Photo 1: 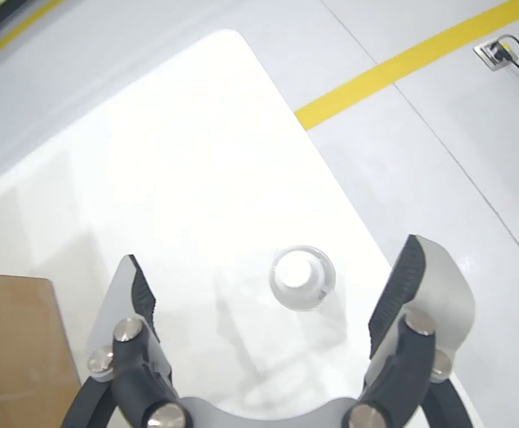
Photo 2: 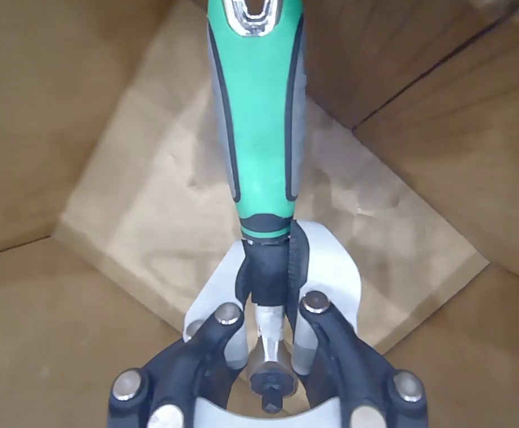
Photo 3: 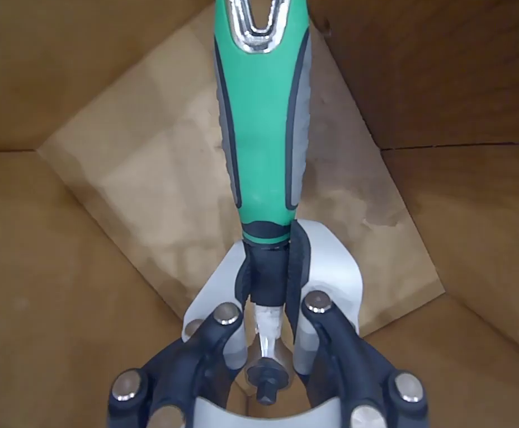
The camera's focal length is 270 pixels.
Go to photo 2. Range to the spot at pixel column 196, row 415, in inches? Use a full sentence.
The estimated depth of the spot at pixel column 196, row 415 from the camera is 2.3 in.
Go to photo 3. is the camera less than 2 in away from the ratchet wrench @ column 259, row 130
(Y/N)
N
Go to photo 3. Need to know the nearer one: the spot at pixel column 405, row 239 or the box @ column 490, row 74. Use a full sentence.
The nearer to the camera, of the spot at pixel column 405, row 239 and the box @ column 490, row 74, is the box @ column 490, row 74.
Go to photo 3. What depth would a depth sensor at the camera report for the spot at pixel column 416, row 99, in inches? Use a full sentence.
The camera sees the spot at pixel column 416, row 99 at a depth of 5.3 in.
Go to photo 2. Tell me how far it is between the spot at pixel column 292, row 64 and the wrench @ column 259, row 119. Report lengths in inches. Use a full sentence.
The estimated distance from the wrench @ column 259, row 119 to the spot at pixel column 292, row 64 is 0.8 in.
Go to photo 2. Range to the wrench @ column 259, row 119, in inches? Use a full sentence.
Along the camera's viewing axis, the wrench @ column 259, row 119 is 3.5 in out.
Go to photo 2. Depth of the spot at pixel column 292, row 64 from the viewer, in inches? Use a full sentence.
The camera is separated from the spot at pixel column 292, row 64 by 3.4 in.
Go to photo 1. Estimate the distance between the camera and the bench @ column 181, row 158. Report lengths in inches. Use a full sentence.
The bench @ column 181, row 158 has a depth from the camera of 12.3 in.
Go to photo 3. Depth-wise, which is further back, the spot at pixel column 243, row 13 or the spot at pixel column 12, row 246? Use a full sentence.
Measured from the camera, the farther of the spot at pixel column 243, row 13 and the spot at pixel column 12, row 246 is the spot at pixel column 12, row 246.
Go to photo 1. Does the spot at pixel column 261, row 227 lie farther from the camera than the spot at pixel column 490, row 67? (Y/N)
N
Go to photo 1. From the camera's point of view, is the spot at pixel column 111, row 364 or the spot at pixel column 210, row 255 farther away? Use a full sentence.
Given the spot at pixel column 210, row 255 and the spot at pixel column 111, row 364, the farther one from the lens is the spot at pixel column 210, row 255.
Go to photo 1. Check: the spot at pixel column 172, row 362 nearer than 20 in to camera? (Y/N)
Y
